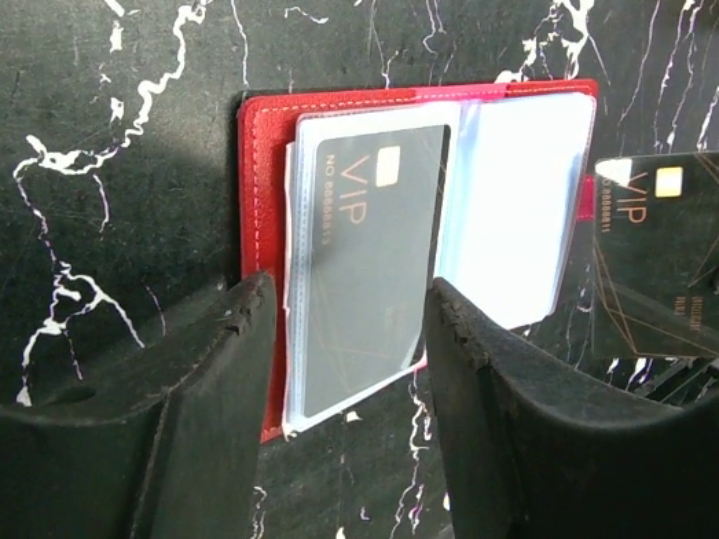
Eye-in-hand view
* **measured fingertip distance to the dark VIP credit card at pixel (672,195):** 0.140 meters
